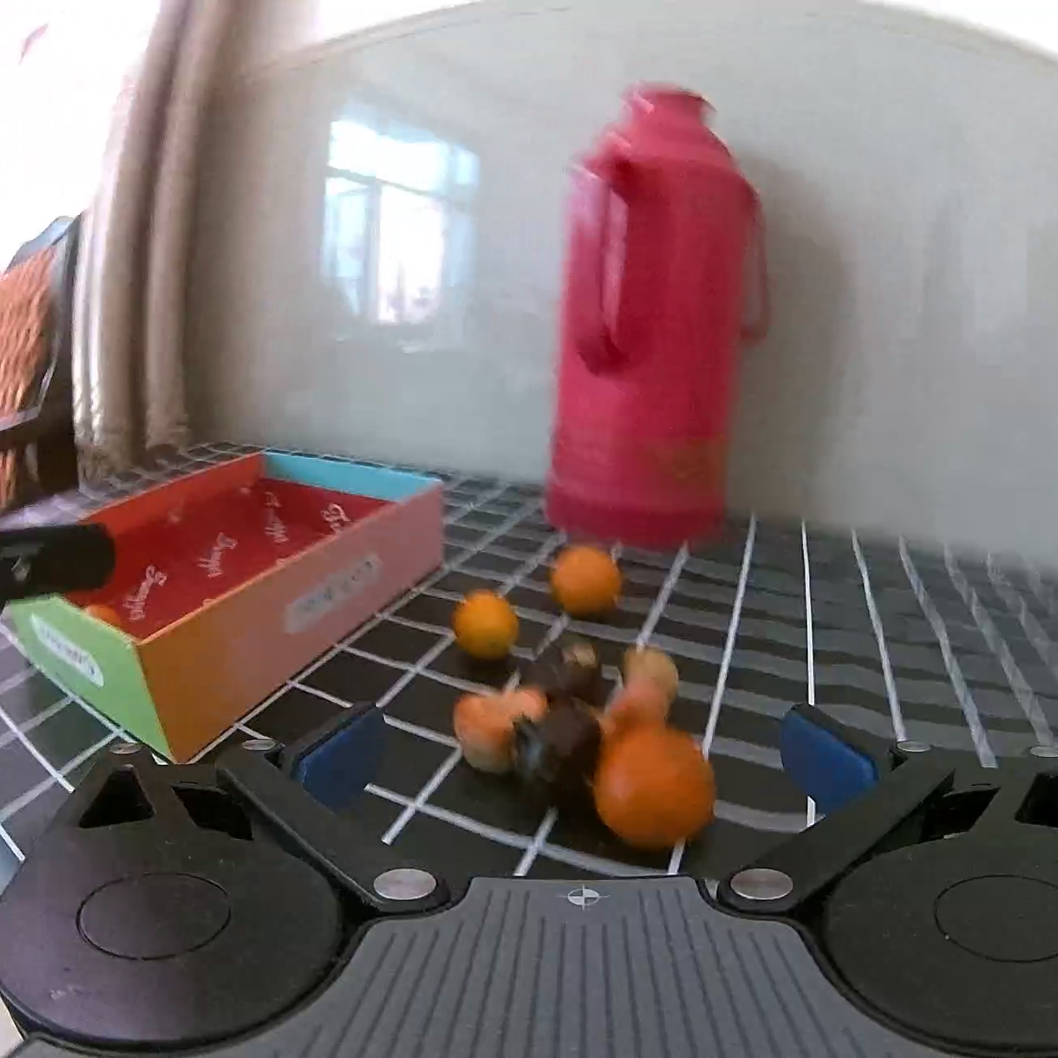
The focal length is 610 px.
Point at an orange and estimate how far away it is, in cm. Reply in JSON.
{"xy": [586, 578], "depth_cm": 33.5}
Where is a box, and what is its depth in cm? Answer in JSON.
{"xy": [179, 681], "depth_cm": 19.2}
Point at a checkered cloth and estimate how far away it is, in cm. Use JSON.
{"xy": [989, 659], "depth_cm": 31.7}
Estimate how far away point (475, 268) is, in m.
0.566
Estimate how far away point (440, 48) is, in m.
0.488
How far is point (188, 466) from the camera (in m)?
0.584
